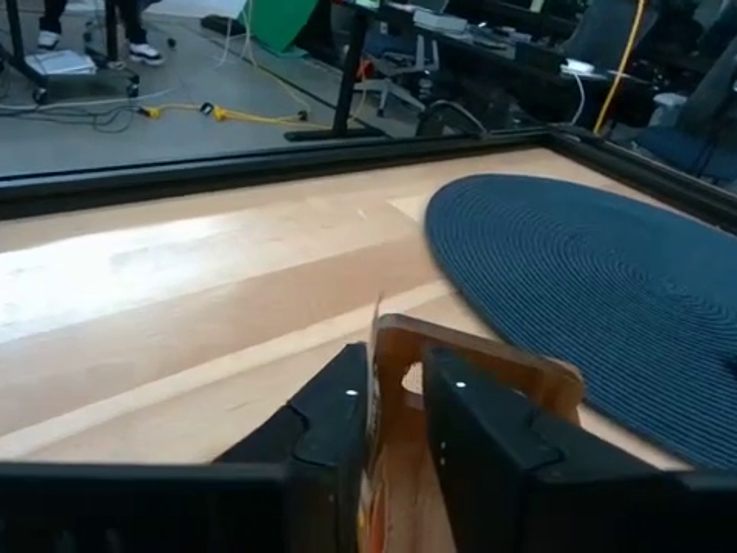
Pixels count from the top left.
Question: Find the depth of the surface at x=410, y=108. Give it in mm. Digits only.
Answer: 3717

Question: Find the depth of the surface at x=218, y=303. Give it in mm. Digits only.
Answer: 243

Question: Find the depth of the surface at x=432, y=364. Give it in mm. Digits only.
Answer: 94

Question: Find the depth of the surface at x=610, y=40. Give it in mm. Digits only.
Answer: 2649

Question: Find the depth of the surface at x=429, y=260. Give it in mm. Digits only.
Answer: 330

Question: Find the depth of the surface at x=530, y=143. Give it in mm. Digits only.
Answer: 642

